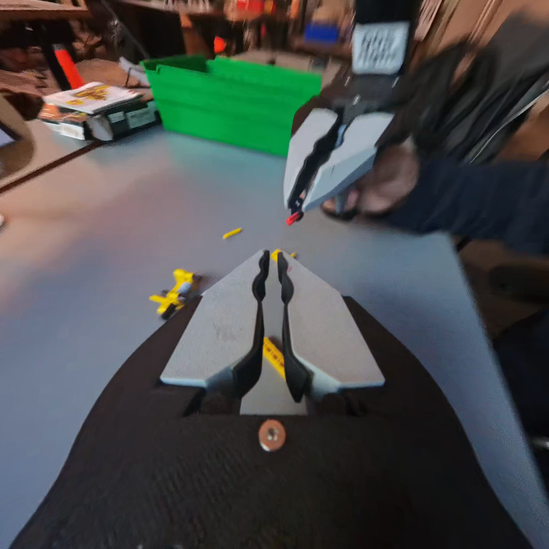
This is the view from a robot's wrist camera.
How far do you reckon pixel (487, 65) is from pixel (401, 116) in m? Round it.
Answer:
1.05
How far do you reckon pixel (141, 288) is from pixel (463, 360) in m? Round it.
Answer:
0.31
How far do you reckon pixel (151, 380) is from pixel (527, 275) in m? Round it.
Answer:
0.58
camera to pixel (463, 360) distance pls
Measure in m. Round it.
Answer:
0.20
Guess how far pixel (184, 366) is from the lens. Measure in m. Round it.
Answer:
0.07
